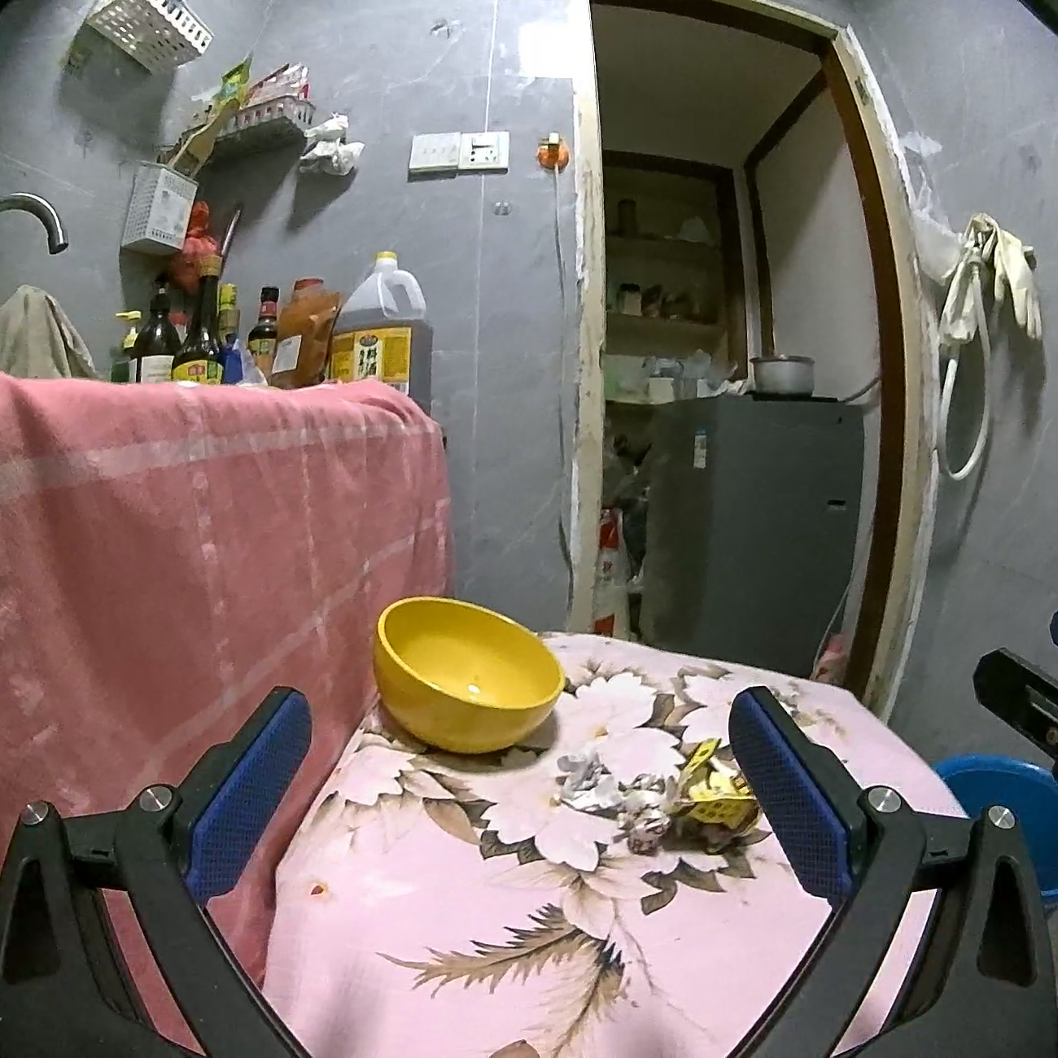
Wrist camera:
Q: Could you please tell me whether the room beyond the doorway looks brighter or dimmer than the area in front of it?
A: The room beyond the doorway looks dimmer than the area in front of it.
Q: Teleop here, how wide is the yellow bowl seen at (x=468, y=674) so I can set the jaws, in inches? A rough figure will do. Write numbers in words.
A: Five inches.
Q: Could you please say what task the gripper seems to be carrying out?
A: It seems to be clearing up the crumpled wrappers on the floral cloth, perhaps by putting them into the bowl.
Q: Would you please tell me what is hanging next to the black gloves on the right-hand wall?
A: The gloves are actually whitish, with a white hose hanging by them.
